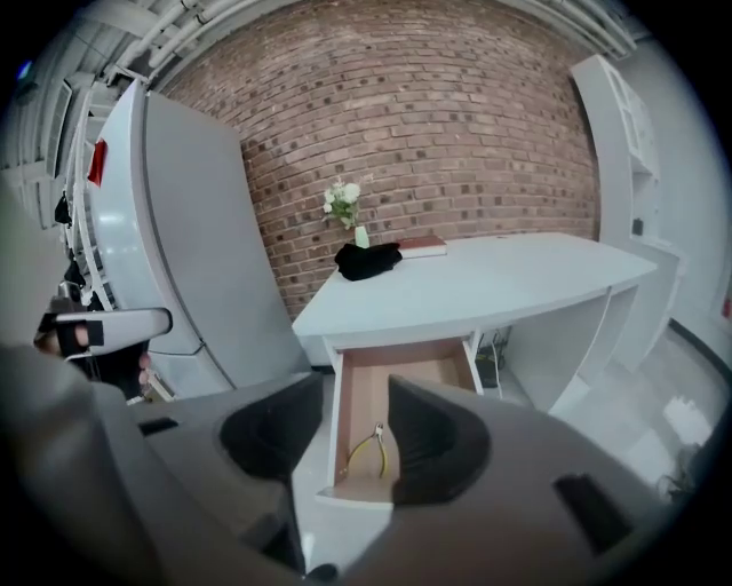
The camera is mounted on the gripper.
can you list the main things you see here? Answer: desk, open drawer, pliers, flowers in a vase, black cloth, red book, brick wall, gripper
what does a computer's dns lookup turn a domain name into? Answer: an ip address
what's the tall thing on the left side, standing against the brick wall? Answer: it's a big grey cabinet or fridge.
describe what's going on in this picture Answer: a gripper is in front of a white desk with an open drawer holding yellow-handled pliers, with flowers and a black cloth on top and a brick wall behind.
What's the length of the vector from the surface at (283,206) to the pliers located at (380,430) in m? Answer: 0.936
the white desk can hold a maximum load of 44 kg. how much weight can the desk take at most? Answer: the desk can hold up to 44 kg.
